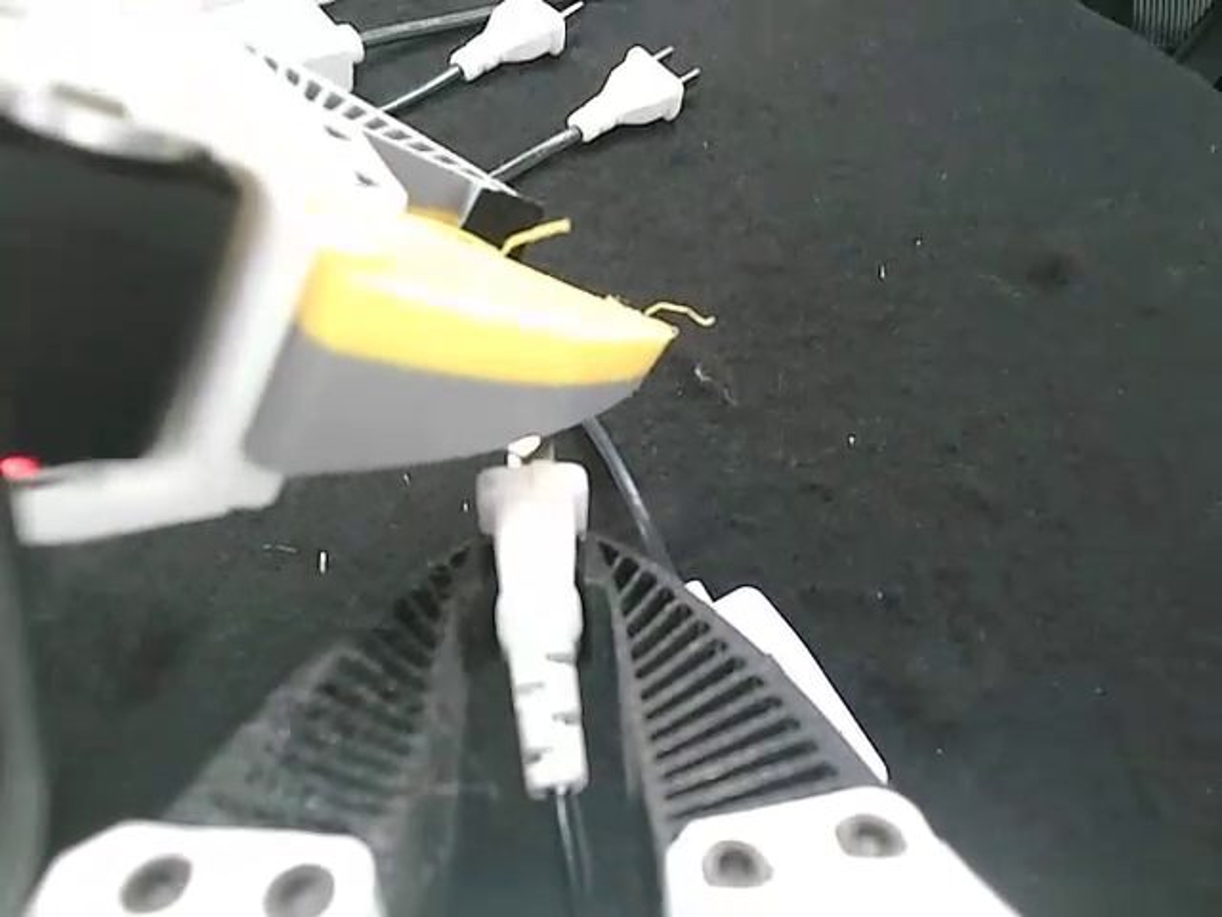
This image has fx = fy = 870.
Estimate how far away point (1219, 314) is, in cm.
28.6
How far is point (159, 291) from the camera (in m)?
0.07
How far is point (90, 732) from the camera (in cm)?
17.2
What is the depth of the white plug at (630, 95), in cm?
28.1
